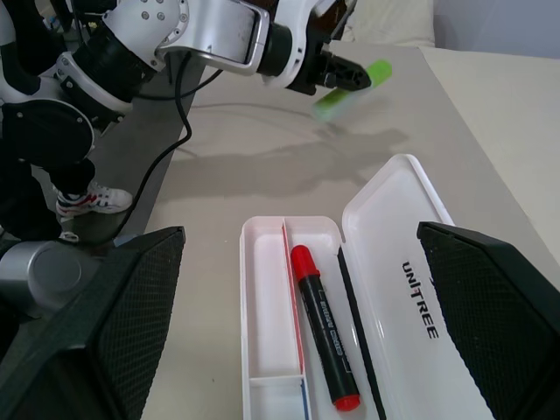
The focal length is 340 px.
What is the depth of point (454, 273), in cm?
8.4
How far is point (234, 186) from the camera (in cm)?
35.6
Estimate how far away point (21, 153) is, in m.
0.278
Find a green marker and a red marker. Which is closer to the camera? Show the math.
Green marker: at (379, 72), depth ~ 34.4 cm
Red marker: at (322, 320), depth ~ 24.7 cm
Depths: 24.7 < 34.4
Closer to the camera: red marker
